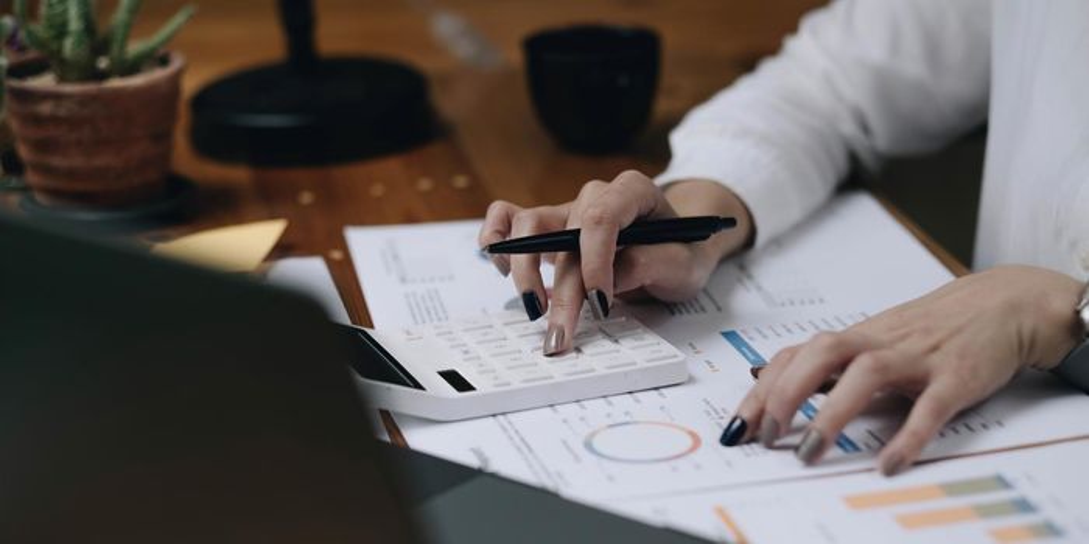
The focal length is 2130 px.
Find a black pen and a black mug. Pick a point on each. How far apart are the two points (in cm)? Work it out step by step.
Black pen: pixel (621, 238), depth ≈ 113.9 cm
Black mug: pixel (593, 83), depth ≈ 142.5 cm
Offset in the image plane ≈ 10.9 cm
Depth offset = 142.5 - 113.9 = 28.6 cm
Distance = √(offset in the image plane² + depth offset²) = √(10.9² + 28.6²) = 30.6 cm
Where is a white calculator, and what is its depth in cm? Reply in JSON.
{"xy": [506, 364], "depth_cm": 107.0}
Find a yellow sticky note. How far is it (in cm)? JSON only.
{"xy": [226, 246], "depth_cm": 125.0}
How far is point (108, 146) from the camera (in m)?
1.310
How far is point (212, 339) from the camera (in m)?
0.751
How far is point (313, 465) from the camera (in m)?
0.766
